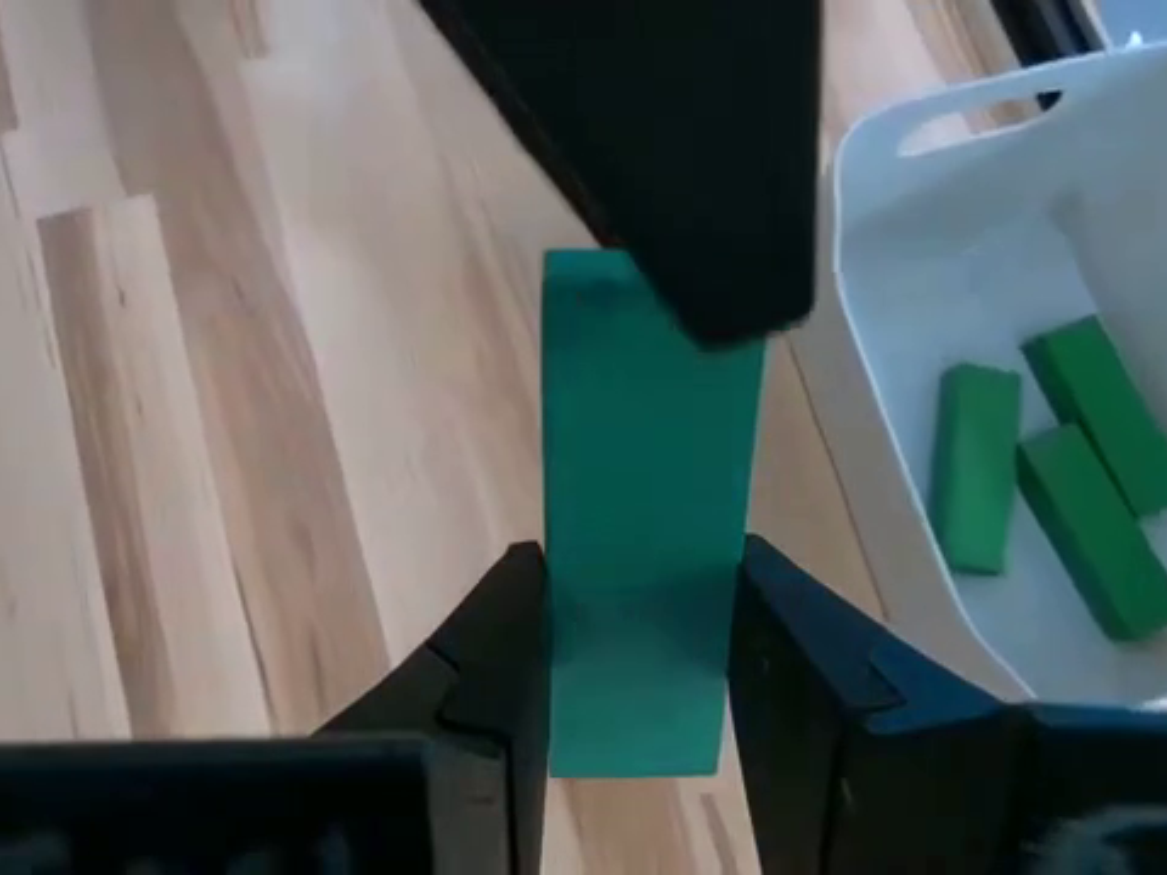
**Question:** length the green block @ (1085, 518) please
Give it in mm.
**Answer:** 77 mm end to end.

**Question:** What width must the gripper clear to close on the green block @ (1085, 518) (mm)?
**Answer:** About 28 mm, judging by the image.

